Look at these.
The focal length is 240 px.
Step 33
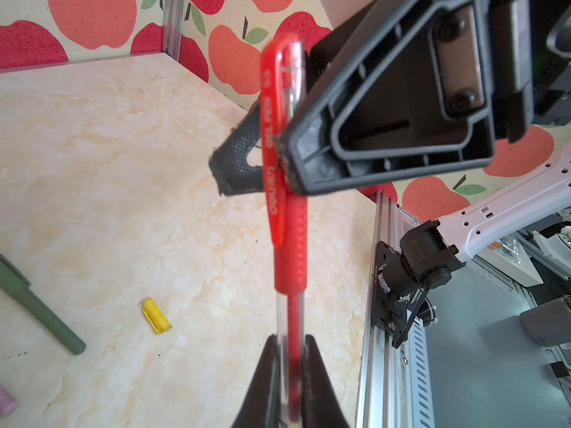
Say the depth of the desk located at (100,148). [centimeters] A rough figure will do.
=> ~38 centimeters
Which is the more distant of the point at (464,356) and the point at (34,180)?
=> the point at (464,356)
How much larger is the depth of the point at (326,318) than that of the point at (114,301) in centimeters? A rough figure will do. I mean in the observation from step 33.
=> ~11 centimeters
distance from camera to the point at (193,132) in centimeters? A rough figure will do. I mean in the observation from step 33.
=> ~51 centimeters
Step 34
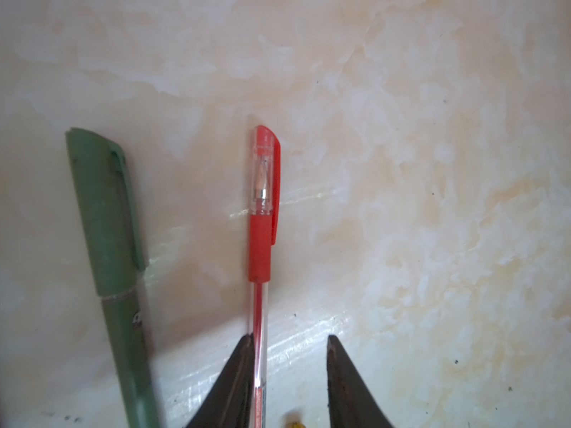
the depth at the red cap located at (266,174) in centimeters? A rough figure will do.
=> ~11 centimeters
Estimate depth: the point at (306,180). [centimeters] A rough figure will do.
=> ~12 centimeters
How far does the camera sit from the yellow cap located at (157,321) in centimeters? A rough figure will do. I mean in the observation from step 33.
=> ~27 centimeters
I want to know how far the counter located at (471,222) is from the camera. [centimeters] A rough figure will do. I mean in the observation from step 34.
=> ~16 centimeters
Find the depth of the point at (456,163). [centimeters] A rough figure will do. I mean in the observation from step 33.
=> ~8 centimeters
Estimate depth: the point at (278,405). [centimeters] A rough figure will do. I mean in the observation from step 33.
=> ~7 centimeters
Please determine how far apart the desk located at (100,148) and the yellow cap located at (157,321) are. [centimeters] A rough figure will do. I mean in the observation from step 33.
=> ~28 centimeters
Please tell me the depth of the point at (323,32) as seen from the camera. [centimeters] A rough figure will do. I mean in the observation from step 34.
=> ~12 centimeters
